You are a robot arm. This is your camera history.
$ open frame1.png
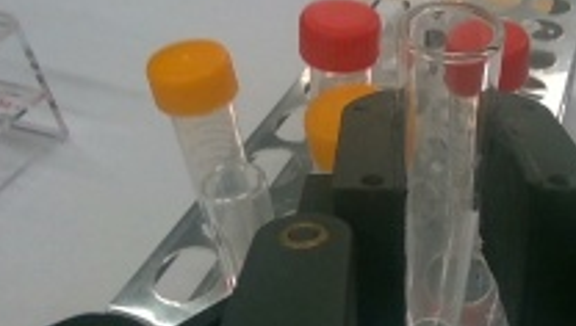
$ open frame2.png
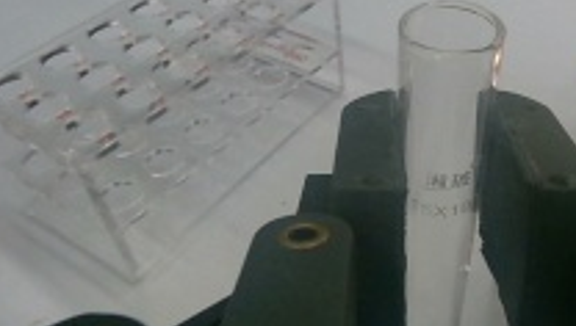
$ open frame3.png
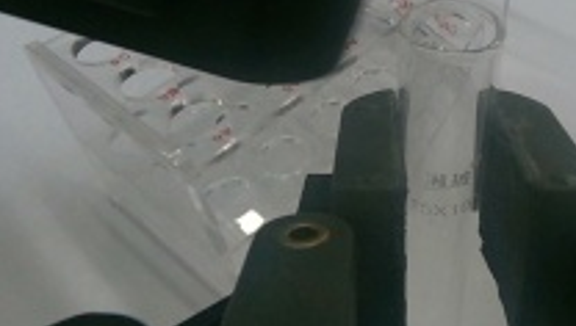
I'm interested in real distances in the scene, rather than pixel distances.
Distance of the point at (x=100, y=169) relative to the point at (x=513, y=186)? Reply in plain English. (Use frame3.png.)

Straight line: 20.9 centimetres.

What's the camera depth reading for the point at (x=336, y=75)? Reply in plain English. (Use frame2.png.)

35.5 centimetres from the camera.

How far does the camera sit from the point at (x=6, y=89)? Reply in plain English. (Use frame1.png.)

Somewhere near 33.1 centimetres.

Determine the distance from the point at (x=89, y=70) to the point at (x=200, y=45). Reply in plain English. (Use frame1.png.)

Roughly 26.2 centimetres in a straight line.

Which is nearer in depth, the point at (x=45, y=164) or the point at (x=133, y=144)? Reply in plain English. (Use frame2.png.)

Looks like the point at (x=133, y=144).

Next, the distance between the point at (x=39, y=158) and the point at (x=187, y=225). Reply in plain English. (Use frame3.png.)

Somewhere around 8.1 centimetres.

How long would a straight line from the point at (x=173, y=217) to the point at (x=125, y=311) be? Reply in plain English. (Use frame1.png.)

Roughly 12.9 centimetres in a straight line.

